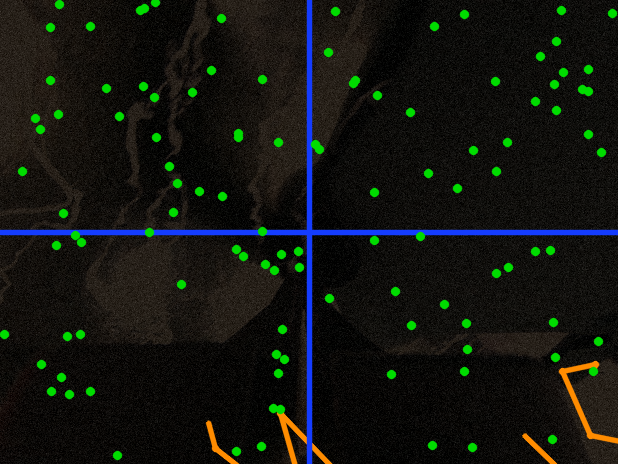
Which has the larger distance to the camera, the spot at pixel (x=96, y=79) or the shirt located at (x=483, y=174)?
the shirt located at (x=483, y=174)

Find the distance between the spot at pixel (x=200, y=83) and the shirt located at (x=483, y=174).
~12.4 centimeters

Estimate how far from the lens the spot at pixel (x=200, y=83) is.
~9.3 centimeters

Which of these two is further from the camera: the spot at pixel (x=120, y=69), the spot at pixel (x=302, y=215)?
the spot at pixel (x=302, y=215)

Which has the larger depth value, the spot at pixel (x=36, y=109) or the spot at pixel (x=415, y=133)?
the spot at pixel (x=415, y=133)

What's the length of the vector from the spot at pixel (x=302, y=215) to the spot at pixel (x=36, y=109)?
~8.0 centimeters

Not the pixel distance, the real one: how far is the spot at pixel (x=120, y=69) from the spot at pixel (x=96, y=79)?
~0.6 centimeters

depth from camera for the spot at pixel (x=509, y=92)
~13.6 centimeters

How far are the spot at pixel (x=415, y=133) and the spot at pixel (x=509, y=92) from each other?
~3.9 centimeters

